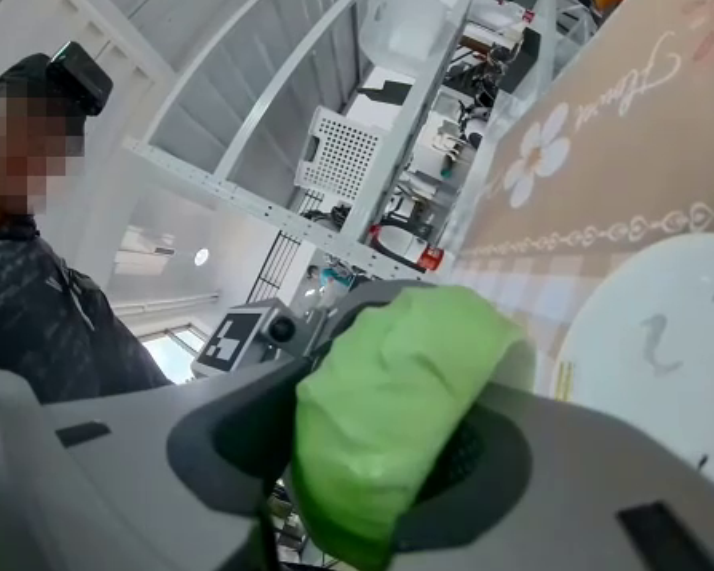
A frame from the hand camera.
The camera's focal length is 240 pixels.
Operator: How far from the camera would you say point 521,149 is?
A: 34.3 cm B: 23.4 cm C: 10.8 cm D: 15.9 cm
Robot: A
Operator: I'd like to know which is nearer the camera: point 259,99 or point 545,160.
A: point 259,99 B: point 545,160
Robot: B
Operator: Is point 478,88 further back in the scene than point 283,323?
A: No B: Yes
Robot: B
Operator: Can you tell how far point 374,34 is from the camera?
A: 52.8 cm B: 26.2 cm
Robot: A
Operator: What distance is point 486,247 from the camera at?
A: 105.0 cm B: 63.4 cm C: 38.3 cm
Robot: C
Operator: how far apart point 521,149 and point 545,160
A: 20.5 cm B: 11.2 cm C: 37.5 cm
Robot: B
